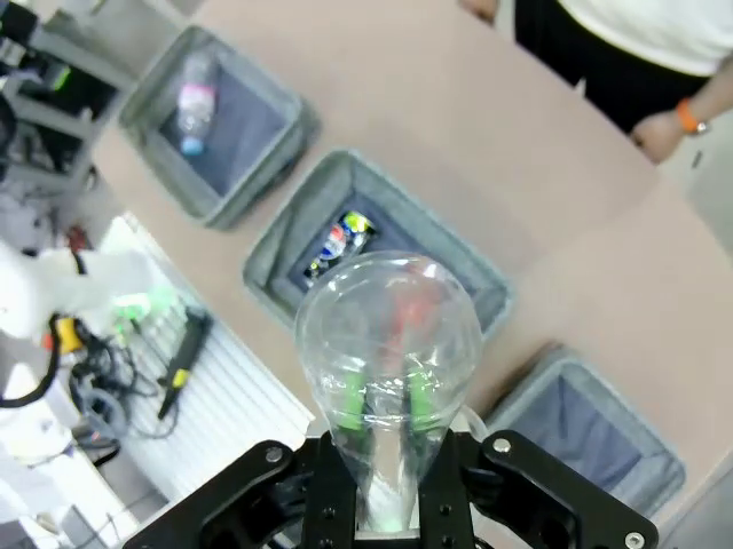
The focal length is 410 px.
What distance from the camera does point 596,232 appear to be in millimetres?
505

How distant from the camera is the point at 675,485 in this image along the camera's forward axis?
42.2 centimetres

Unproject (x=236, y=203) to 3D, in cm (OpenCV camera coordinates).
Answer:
(-17.5, -11.1, 55.5)

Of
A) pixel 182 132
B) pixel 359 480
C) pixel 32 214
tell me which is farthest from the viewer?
pixel 32 214

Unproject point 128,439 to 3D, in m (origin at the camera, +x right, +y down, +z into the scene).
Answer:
(-0.521, 0.347, 0.786)

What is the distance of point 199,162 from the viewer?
599 millimetres

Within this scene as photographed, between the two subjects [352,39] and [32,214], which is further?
[32,214]

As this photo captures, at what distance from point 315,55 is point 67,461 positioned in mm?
969

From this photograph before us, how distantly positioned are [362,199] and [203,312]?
1.277 feet

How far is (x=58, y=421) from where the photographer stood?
0.727 m

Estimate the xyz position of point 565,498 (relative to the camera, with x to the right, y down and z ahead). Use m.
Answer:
(0.046, 0.049, 0.079)

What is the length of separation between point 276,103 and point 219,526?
0.601 metres

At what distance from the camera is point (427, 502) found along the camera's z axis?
81 millimetres

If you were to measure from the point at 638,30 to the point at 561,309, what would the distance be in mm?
393

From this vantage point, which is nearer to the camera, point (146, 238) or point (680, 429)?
point (680, 429)

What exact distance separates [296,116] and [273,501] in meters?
0.502

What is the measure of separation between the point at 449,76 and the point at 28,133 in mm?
1806

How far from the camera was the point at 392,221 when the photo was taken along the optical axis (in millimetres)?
545

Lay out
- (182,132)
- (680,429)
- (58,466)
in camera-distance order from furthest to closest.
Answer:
1. (58,466)
2. (182,132)
3. (680,429)

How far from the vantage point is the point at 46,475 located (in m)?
0.718

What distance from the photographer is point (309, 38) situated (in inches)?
22.69

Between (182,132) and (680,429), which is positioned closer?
(680,429)

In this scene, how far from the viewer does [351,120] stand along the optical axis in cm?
56.4
